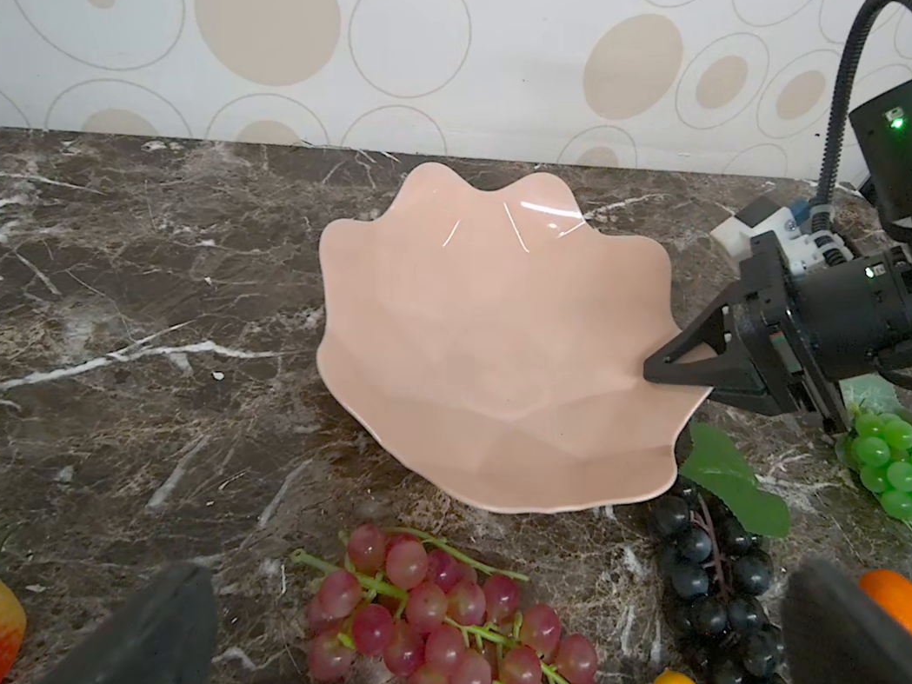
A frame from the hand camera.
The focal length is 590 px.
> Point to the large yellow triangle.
I can't spot any large yellow triangle.
> Find the pale pink fruit bowl and give the pixel.
(482, 341)
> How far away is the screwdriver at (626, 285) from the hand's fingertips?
I don't see a screwdriver.
